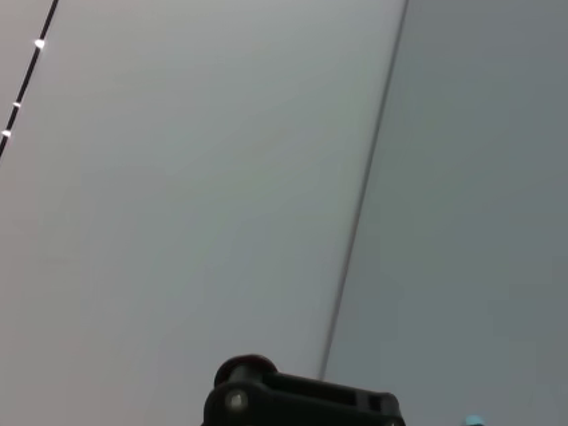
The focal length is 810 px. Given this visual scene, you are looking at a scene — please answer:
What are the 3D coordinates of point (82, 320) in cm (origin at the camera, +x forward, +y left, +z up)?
(73.9, 17.7, -9.5)

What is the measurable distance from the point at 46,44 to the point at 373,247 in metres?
0.366

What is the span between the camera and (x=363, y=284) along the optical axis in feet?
2.684

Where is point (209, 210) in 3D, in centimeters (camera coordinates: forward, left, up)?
(79.8, 7.2, 0.2)

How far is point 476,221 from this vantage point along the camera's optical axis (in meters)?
0.711

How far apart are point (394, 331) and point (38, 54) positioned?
16.27 inches

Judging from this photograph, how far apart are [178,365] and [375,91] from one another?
1.191ft

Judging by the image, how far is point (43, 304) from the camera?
2.389ft

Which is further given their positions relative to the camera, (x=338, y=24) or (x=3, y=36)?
(x=338, y=24)

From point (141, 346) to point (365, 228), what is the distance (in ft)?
0.837

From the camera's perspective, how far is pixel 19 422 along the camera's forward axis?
0.711 metres

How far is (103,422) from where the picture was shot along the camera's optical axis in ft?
2.416

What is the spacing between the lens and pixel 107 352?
74.4cm

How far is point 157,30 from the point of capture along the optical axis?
80.4 centimetres

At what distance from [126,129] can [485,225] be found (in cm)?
34.5

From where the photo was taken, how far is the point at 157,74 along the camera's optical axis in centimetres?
79.7

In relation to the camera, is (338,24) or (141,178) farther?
(338,24)

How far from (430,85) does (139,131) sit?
299 mm

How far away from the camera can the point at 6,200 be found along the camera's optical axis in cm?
72.9

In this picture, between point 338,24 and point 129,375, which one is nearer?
point 129,375

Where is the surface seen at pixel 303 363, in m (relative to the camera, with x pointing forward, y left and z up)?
(0.819, -0.020, -0.151)
